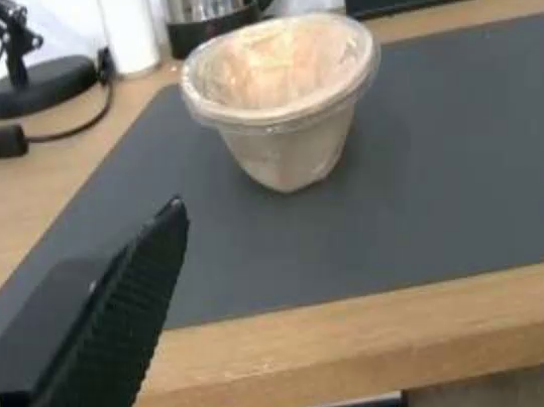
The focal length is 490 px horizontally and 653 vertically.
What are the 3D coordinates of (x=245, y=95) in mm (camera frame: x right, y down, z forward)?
(-22, -73, 444)

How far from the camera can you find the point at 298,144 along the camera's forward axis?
1.056ft

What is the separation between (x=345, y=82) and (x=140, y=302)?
22.3 centimetres

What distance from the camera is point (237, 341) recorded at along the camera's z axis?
25.7 centimetres

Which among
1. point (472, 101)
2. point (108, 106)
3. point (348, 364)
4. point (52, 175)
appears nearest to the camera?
point (348, 364)

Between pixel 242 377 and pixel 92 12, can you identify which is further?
pixel 92 12

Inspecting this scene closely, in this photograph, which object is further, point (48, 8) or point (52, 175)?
point (48, 8)

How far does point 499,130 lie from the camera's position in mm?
351

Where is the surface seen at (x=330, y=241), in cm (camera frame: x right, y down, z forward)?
(3.6, 1.7, 30.3)

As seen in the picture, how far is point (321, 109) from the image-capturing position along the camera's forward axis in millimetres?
295

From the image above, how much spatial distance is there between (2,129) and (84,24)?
0.38m

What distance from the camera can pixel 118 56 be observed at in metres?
0.72

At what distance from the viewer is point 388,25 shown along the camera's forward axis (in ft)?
2.20

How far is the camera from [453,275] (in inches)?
9.79

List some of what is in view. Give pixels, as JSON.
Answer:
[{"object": "bowl", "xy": [280, 99]}]

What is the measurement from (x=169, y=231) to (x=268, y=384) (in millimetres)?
139

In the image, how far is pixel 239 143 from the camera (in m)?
0.34

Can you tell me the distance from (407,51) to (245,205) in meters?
0.28
